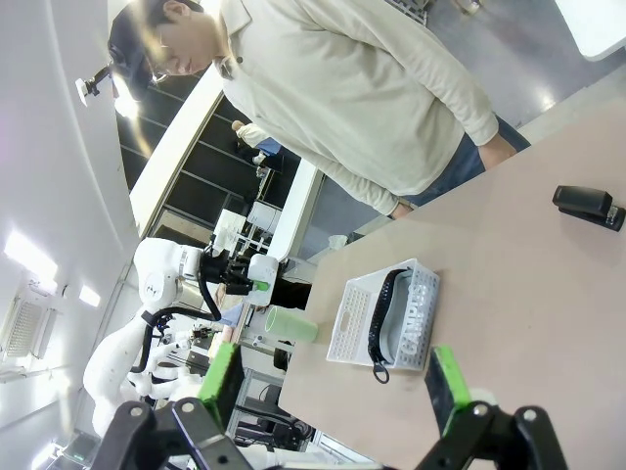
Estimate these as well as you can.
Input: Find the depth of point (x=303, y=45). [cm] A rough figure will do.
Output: 59 centimetres
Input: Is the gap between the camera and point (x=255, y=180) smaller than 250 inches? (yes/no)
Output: yes
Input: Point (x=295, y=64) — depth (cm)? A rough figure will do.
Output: 62 centimetres
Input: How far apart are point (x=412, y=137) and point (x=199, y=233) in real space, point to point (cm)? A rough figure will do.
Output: 455 centimetres
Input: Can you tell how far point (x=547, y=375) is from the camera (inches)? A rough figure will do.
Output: 14 inches
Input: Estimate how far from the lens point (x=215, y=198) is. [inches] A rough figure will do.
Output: 193 inches
